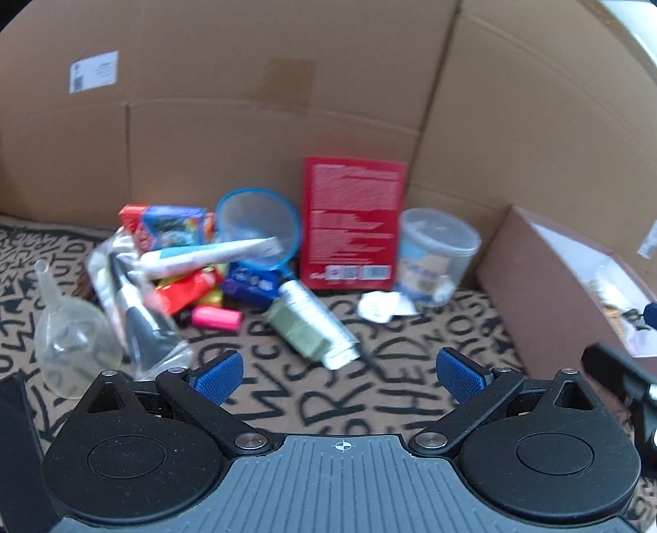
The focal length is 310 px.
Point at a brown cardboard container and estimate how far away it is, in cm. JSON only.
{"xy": [537, 265], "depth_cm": 29.6}
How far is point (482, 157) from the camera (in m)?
0.32
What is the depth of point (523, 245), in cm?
32.5
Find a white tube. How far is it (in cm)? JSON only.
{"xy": [181, 260], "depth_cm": 24.6}
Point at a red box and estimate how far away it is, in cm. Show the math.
Pixel: (352, 199)
Edges: (348, 288), (355, 159)
Span in the image = sqrt((355 - 348)**2 + (288 - 159)**2) = 129 px
Real span ~ 13.4 cm
Depth = focal length * real span / span in the image = 310 * 13.4 / 129 = 32.2 cm
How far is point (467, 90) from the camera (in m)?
0.27
